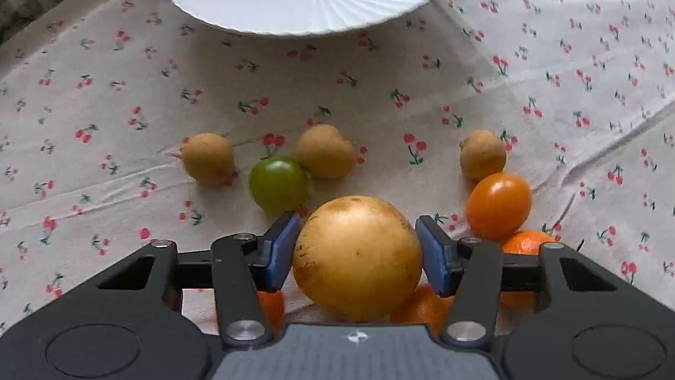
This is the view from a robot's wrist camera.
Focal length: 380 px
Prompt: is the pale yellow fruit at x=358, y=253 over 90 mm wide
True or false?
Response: false

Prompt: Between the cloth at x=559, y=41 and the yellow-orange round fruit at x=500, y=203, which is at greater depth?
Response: My answer is the cloth.

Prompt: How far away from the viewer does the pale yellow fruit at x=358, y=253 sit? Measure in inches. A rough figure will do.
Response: 5 in.

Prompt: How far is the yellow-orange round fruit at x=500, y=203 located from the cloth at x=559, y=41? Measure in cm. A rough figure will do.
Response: Best guess: 17 cm.

